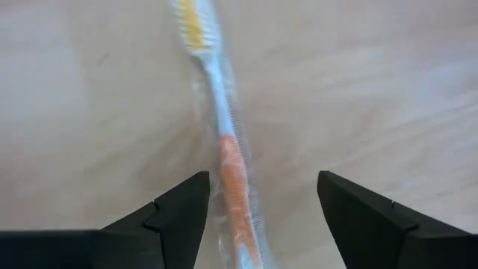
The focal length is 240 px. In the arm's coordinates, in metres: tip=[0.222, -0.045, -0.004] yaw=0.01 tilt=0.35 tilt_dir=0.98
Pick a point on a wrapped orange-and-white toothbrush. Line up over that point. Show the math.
Wrapped orange-and-white toothbrush: at (223, 128)
Going straight down, the gripper lands at: (257, 174)
Gap right in the image ≈ -0.017 m
Gap up in the image ≈ 0.023 m
Image right, in the arm's axes = (cos(yaw), sin(yaw)) = (cos(0.01), sin(0.01)) = (1.000, 0.010)
Image up, in the arm's axes = (-sin(yaw), cos(yaw)) = (-0.010, 1.000)
Move = gap right × image right + gap up × image up = -0.017 × (1.000, 0.010) + 0.023 × (-0.010, 1.000) = (-0.017, 0.023) m
Target = tip + move = (0.222, -0.045) + (-0.017, 0.023) = (0.205, -0.022) m
Length of the move = √((-0.017)² + 0.023²) = 0.029 m
Already lined up (within 0.02 m)? 0.029 ≥ 0.02, so no
